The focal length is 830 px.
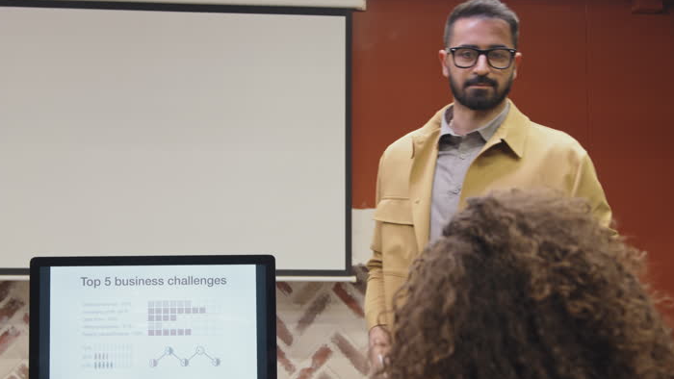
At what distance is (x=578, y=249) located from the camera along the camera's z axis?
66cm

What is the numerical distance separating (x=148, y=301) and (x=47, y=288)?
0.70 ft

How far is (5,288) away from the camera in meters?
3.23

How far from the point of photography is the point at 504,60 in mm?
1881

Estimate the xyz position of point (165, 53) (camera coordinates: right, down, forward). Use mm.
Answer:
(-690, -547, 3341)

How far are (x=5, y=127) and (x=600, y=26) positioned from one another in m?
2.48

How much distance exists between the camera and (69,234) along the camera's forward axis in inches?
127

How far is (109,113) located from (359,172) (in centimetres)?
103

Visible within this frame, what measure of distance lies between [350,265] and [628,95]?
1.39 metres

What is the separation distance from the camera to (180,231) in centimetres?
328

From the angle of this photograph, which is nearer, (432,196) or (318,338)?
(432,196)

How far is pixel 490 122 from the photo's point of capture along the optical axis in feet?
6.21

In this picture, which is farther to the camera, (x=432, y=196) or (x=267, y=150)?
(x=267, y=150)

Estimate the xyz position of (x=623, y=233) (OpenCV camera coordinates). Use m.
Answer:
(1.18, 0.18, 3.45)

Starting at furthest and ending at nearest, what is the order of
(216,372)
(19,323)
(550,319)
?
1. (19,323)
2. (216,372)
3. (550,319)

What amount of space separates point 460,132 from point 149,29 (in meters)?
1.82

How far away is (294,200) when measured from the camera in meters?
3.33

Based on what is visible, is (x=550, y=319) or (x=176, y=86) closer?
(x=550, y=319)

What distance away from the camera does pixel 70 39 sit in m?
3.31

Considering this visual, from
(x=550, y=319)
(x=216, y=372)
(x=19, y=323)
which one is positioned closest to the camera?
(x=550, y=319)

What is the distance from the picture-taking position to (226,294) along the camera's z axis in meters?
1.77

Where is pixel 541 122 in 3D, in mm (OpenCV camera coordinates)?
(852, -278, 3481)

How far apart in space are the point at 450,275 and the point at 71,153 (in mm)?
2857
